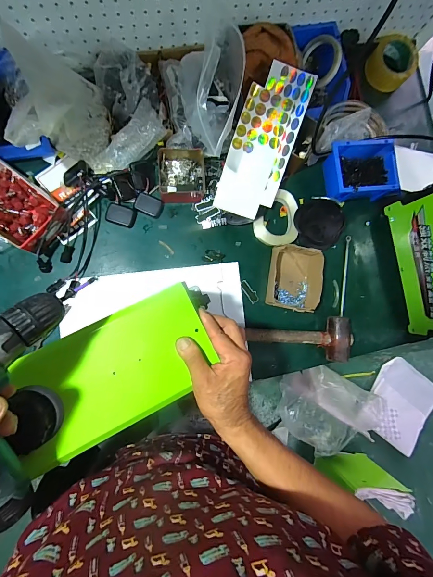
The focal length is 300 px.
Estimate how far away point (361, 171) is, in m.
0.650
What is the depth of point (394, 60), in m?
0.688
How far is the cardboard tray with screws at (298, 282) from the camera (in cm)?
66.3
